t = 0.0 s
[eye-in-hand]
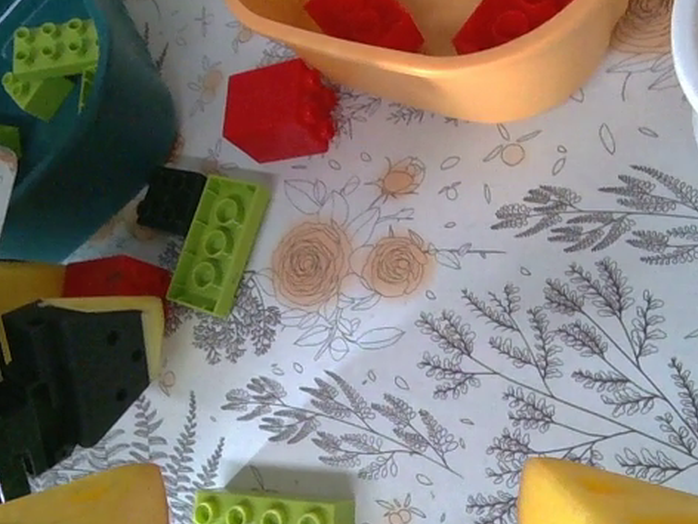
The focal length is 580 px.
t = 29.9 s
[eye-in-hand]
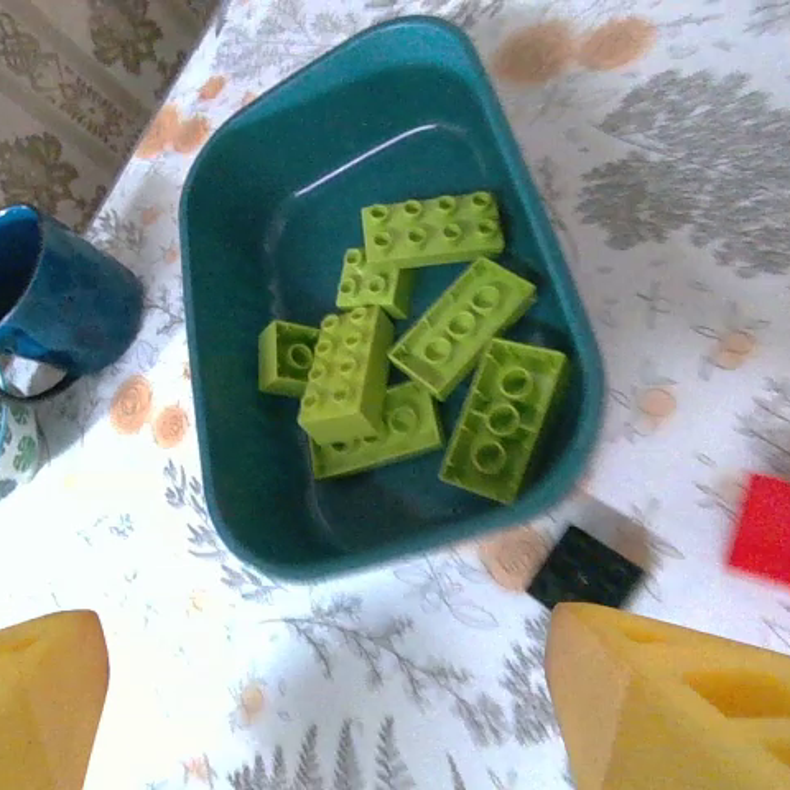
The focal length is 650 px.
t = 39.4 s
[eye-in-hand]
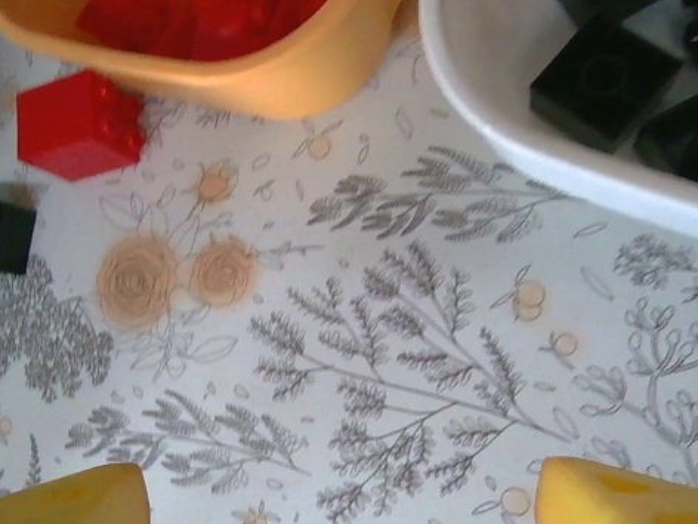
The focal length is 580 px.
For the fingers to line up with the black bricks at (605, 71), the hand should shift 8.4 cm to the right.
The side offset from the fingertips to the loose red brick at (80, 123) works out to 10.3 cm to the left.
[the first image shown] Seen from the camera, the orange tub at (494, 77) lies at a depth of 18.3 cm.
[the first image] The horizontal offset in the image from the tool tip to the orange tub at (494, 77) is 5.0 cm to the right.
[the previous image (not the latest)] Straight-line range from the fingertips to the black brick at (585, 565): 17.1 cm.
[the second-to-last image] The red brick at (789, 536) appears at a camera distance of 19.5 cm.
